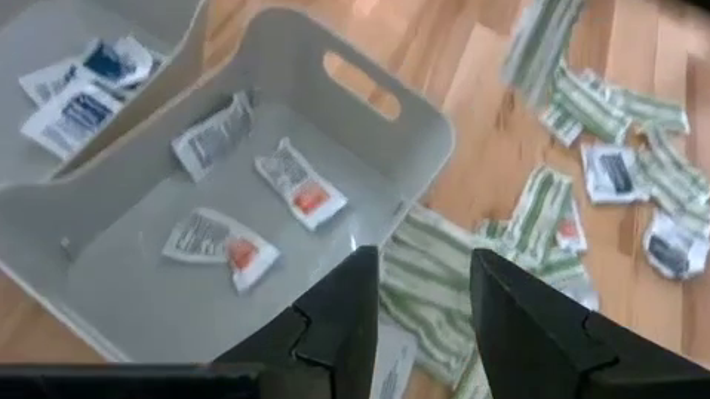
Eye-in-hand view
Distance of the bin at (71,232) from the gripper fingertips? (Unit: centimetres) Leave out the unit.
21.8
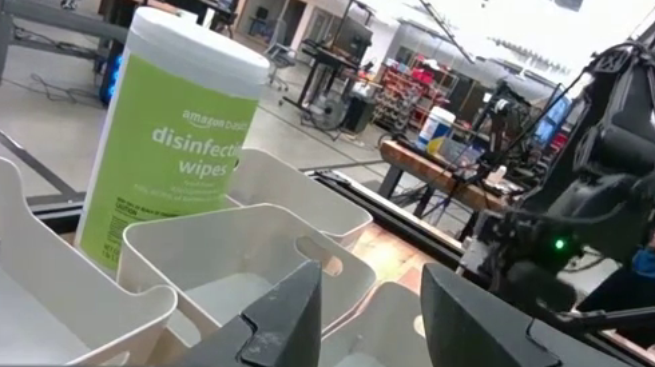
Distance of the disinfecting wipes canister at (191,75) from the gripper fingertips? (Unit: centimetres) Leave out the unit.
24.4
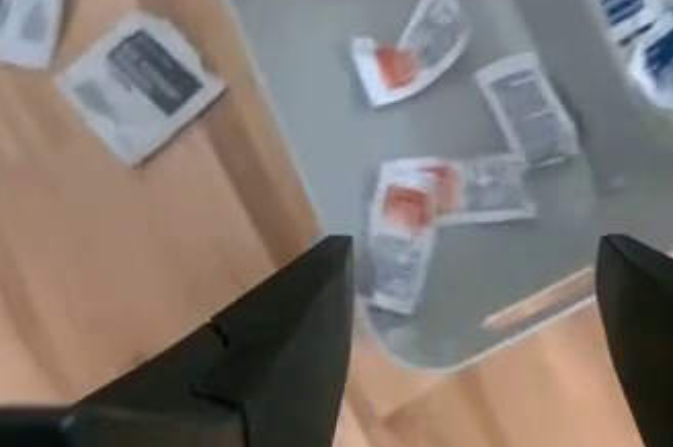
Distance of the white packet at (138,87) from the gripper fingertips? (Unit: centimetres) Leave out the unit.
21.8
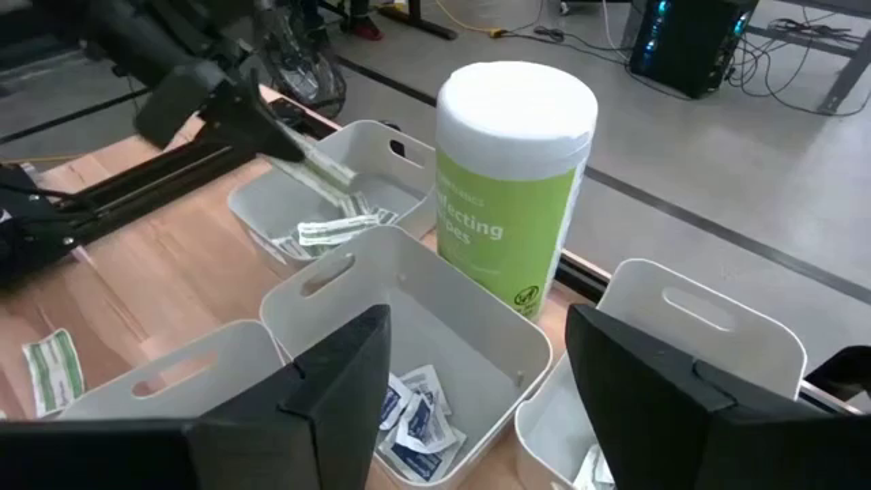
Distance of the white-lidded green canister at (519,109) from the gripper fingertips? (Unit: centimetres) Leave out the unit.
20.0
